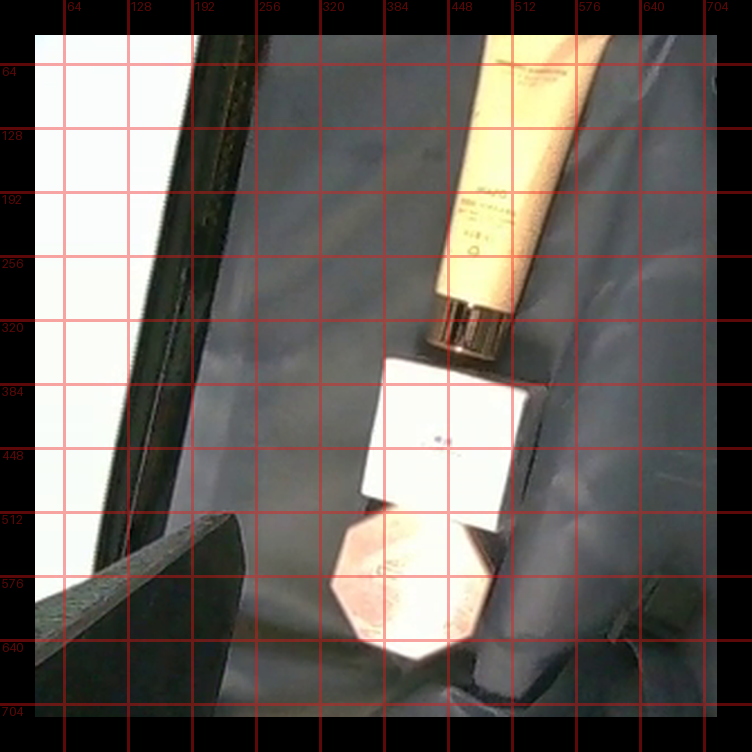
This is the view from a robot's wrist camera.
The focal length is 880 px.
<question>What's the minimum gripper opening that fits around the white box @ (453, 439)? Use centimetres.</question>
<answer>6.4</answer>
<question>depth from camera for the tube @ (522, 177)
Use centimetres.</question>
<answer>35.3</answer>
